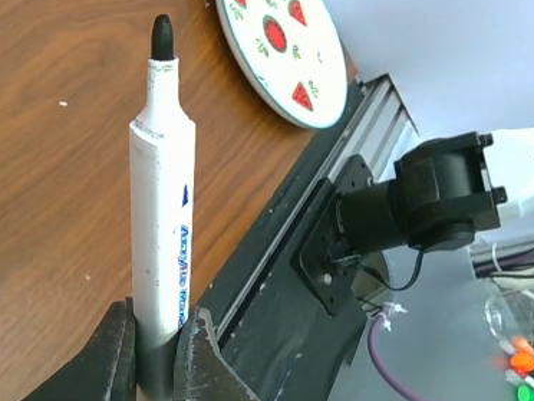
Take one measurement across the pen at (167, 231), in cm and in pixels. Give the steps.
True span ≈ 1.2 cm
Endpoints: (132, 231), (191, 231)
Span in the image = 191 - 132 = 59 px
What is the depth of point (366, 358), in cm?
52.5
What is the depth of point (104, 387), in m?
0.090
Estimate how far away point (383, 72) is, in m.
0.752
